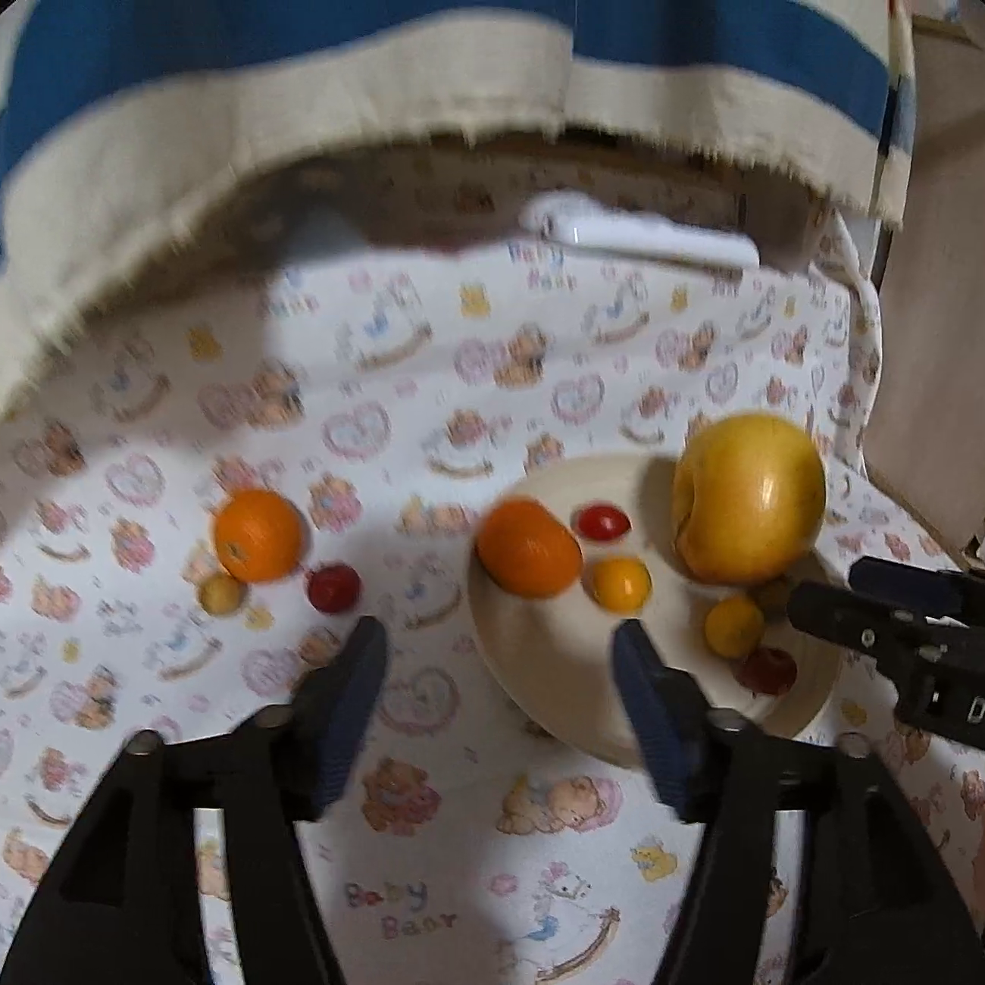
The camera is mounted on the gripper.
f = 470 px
Suppose a gust pushed the orange at 529,551 leftward in the camera's view. Would that bring it nearer to the small yellow fruit at 735,623 side to side?
(A) yes (B) no
(B)

If this picture were rotated 180 degrees, would the orange at 529,551 end up to the right or left of the small yellow fruit at 735,623?
(A) left (B) right
(B)

